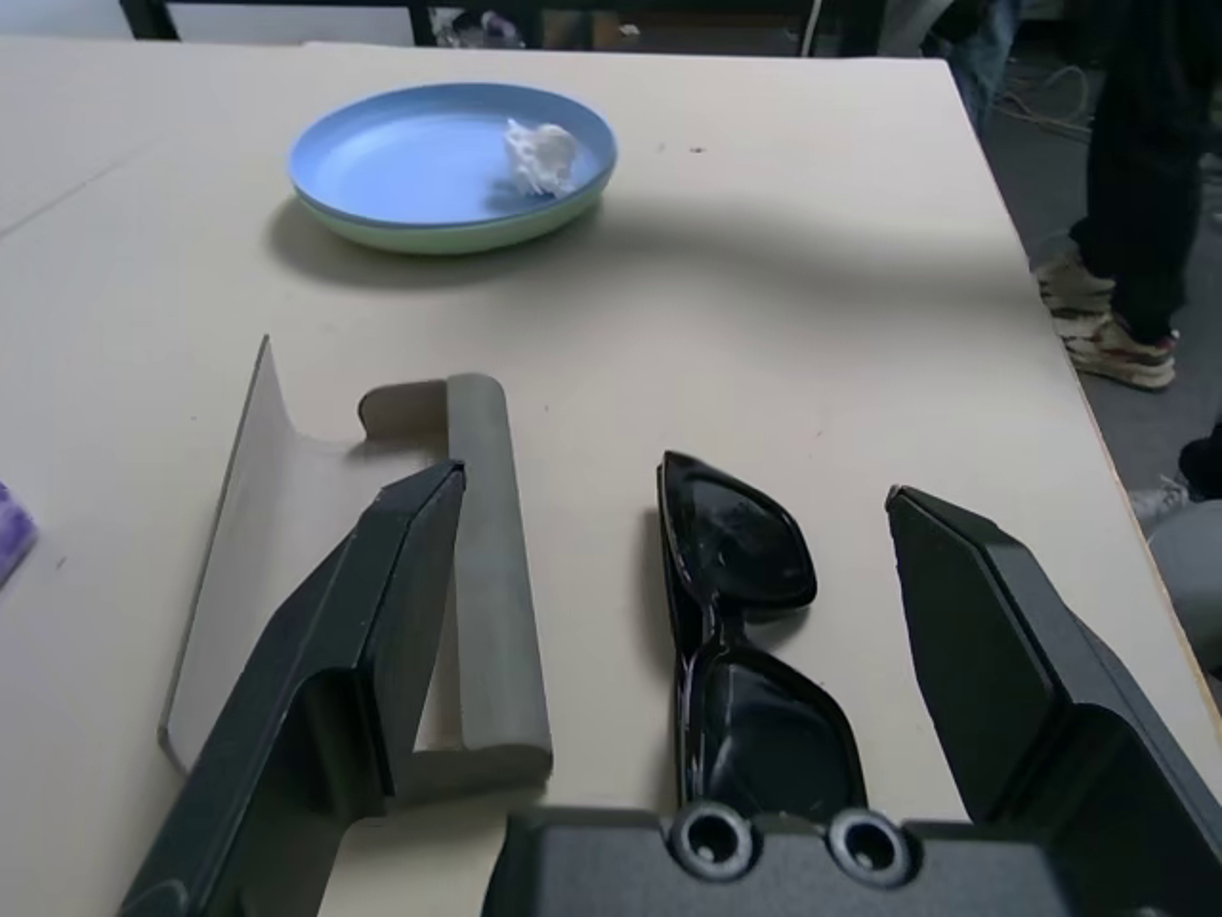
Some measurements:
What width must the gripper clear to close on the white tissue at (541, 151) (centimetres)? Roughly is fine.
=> I'd put it at 4 cm.
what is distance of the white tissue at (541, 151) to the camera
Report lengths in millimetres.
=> 458 mm.
